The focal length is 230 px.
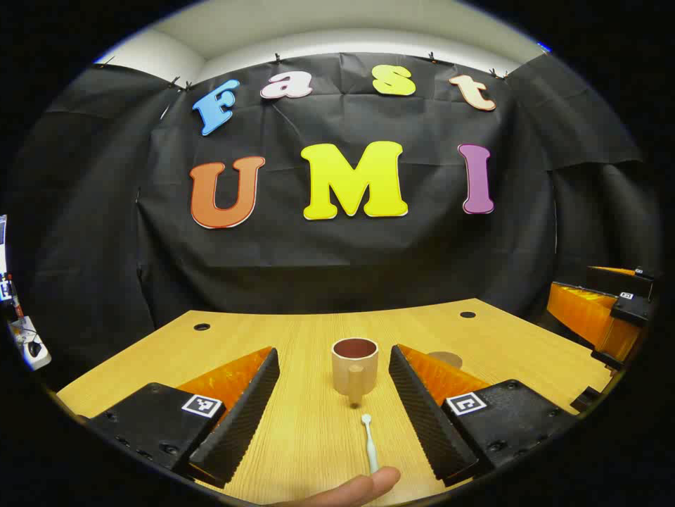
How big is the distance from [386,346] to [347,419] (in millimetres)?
245

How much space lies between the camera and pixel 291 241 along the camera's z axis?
696 millimetres

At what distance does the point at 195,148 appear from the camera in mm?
674

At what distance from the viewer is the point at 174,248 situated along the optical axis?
2.169 ft

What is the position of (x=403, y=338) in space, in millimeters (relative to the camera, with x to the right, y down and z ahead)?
(162, 235, 500)

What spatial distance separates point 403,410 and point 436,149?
0.881m

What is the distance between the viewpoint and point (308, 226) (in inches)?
27.46

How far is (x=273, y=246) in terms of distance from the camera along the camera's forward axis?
694 mm

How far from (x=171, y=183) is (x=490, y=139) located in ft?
4.370

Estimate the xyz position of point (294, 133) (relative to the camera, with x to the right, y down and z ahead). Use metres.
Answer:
(-0.150, -0.485, 0.686)

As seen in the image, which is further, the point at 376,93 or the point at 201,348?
the point at 376,93

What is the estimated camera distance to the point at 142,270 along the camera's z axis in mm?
636

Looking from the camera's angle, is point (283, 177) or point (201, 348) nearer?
point (201, 348)

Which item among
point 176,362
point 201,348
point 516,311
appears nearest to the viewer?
point 176,362

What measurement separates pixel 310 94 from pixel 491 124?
81.4cm

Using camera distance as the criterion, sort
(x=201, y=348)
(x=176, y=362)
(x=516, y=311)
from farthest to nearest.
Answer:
1. (x=516, y=311)
2. (x=201, y=348)
3. (x=176, y=362)

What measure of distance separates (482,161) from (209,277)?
3.727ft

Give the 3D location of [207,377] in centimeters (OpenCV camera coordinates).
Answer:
(-7.0, 7.5, 8.8)

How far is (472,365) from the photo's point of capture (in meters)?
0.344

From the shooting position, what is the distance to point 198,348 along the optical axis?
1.378 ft

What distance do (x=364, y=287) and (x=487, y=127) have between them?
96.9cm

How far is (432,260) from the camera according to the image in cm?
72.2

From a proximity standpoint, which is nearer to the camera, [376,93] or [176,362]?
[176,362]
